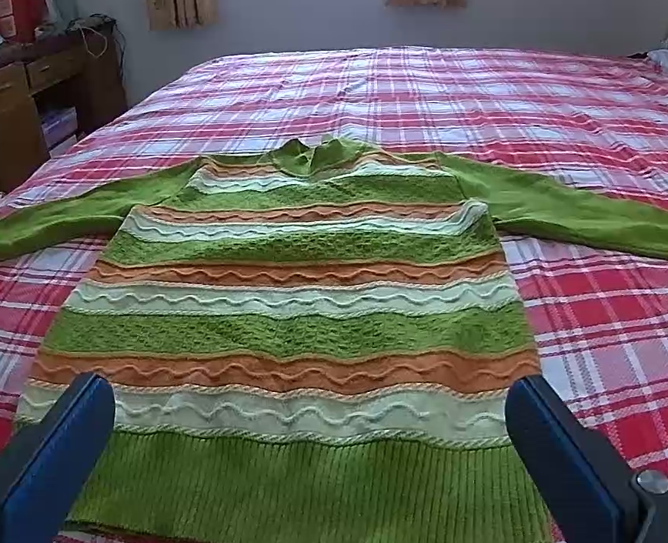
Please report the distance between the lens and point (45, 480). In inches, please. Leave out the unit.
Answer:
2.9
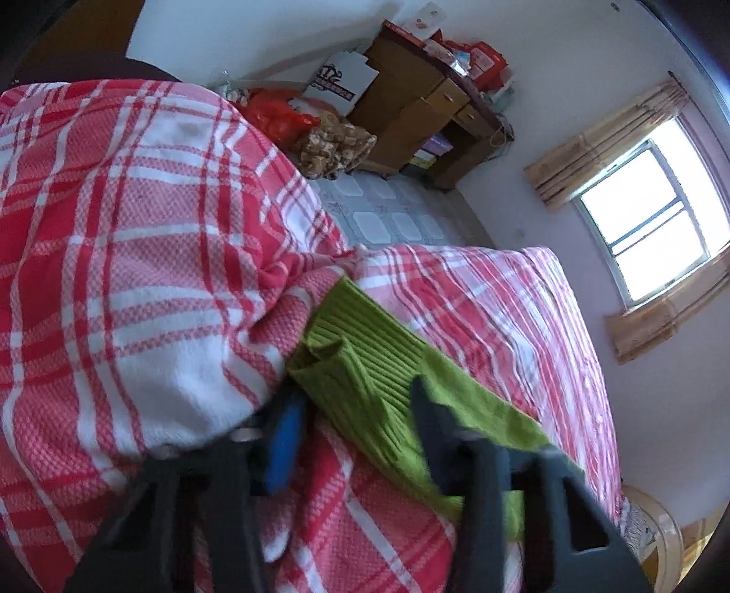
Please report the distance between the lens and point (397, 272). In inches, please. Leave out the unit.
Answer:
7.2
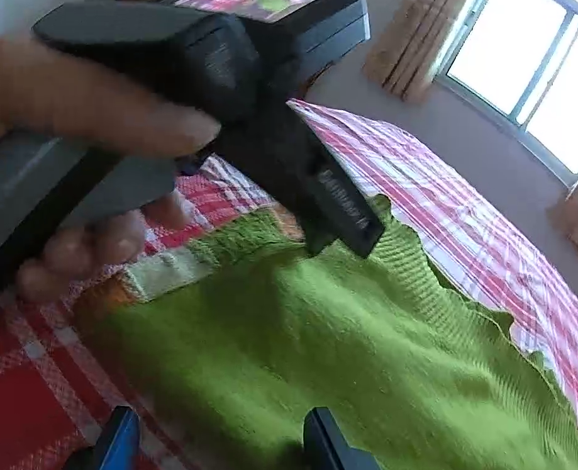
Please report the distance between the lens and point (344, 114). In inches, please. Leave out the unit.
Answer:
32.7
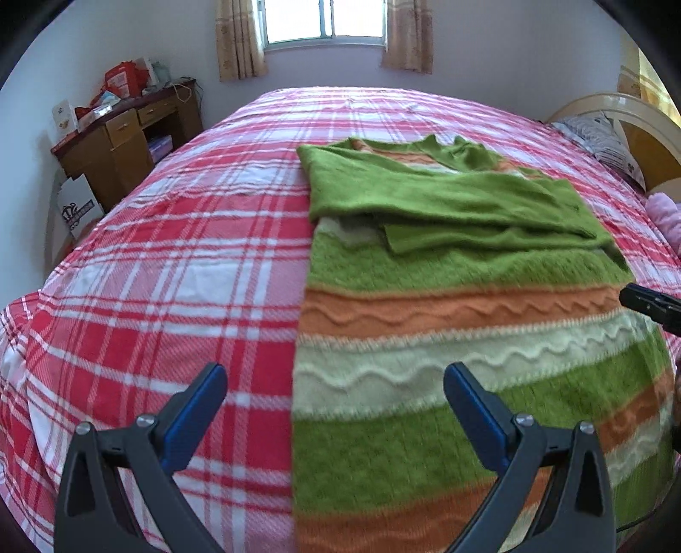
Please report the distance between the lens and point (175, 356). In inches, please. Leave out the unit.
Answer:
5.4
